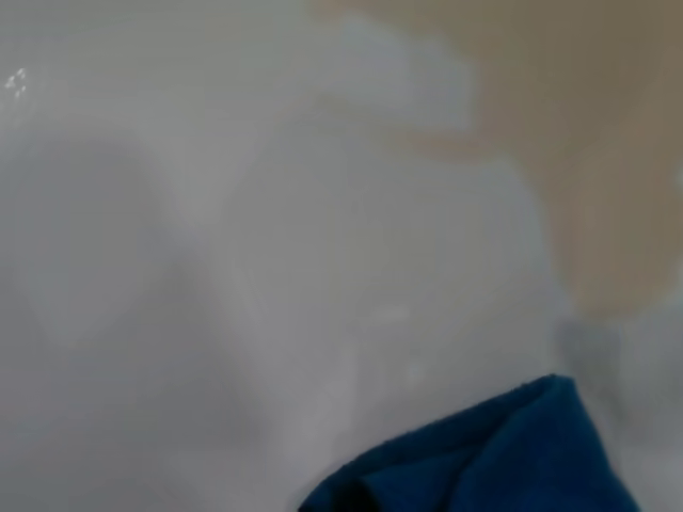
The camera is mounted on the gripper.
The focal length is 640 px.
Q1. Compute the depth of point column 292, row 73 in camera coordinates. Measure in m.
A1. 0.234 m

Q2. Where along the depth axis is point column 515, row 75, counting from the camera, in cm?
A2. 23.4 cm

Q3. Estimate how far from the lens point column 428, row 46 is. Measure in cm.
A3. 23.6 cm

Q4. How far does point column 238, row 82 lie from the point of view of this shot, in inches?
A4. 9.2 in

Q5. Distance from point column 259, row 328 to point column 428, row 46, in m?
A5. 0.118 m

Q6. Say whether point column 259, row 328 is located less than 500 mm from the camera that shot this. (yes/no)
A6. yes

